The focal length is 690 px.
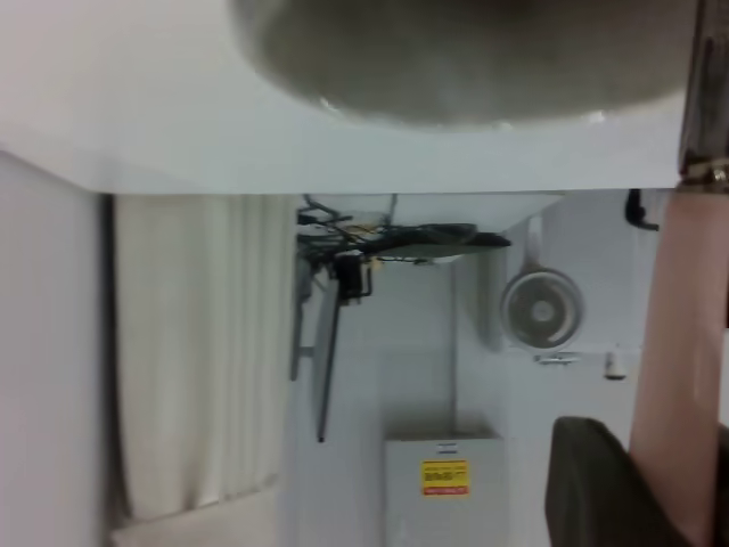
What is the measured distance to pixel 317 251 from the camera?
63.32 inches

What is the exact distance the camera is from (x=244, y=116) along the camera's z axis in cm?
41.0

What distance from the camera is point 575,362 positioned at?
226.5 cm

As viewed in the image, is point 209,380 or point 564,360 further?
point 564,360

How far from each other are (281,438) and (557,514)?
2.236 ft

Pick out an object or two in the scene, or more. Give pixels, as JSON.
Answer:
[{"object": "pink handle", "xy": [684, 342]}]

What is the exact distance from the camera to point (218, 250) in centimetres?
67.6

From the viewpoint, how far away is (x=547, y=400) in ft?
7.449

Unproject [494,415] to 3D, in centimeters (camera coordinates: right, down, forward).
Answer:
(44.9, 44.7, 228.2)

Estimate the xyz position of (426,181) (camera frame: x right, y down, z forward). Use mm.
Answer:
(59, -84, 594)

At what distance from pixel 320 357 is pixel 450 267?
751mm

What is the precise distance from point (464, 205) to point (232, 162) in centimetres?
63.9

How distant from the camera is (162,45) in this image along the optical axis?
0.311 meters

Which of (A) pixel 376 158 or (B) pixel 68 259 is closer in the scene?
(A) pixel 376 158

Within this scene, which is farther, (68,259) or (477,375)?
(477,375)

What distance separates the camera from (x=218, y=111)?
40.0 centimetres

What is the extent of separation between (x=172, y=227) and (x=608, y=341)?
172.3 cm

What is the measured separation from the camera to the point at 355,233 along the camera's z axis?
53.65 inches
